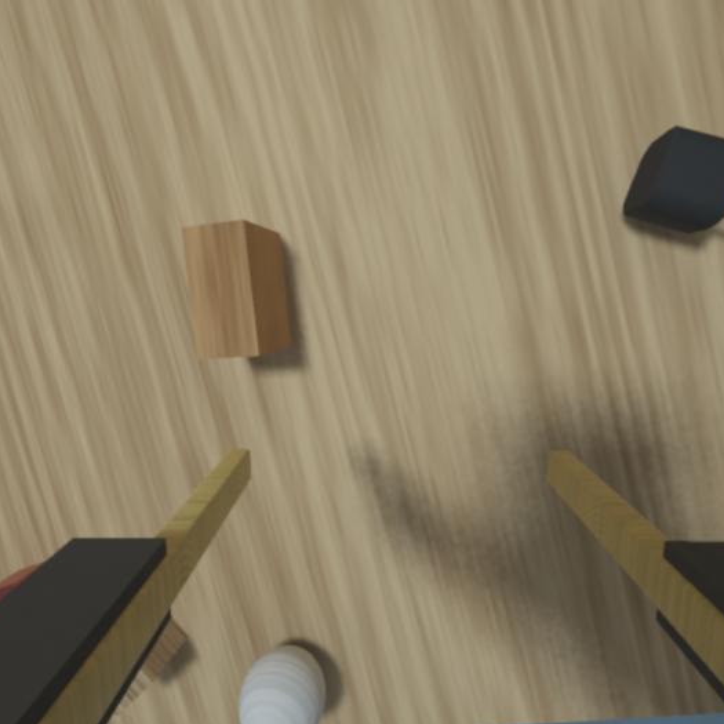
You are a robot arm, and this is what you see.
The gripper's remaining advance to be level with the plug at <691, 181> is 3 cm.
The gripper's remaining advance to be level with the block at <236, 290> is 5 cm.
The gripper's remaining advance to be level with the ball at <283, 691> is 5 cm.
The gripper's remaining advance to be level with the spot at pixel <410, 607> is 7 cm.
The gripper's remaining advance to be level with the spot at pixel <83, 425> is 10 cm.
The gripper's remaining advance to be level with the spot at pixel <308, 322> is 8 cm.
